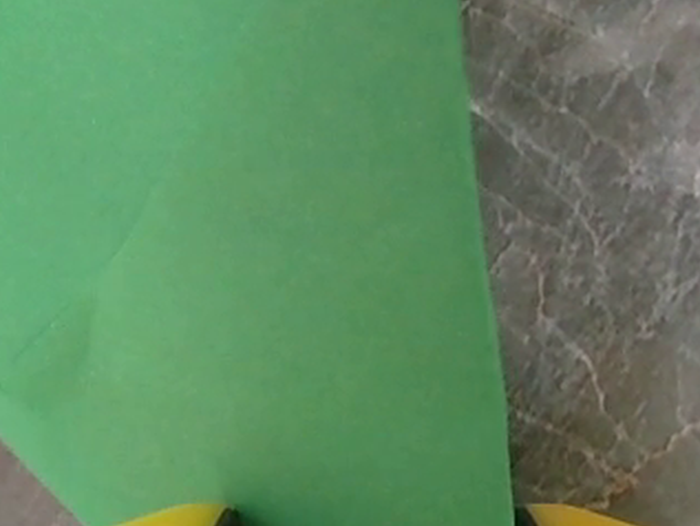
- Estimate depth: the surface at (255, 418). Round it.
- Roughly 0.10 m.
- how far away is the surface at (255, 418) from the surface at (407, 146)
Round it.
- Looks like 0.04 m.
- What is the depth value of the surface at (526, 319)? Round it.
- Estimated at 0.10 m.
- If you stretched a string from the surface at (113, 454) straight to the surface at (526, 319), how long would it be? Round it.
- It comes to 0.05 m.
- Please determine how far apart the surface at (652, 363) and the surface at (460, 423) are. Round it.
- 0.02 m or so.
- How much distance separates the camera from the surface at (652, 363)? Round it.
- The depth is 0.10 m.
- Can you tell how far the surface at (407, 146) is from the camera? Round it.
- I'd estimate 0.10 m.
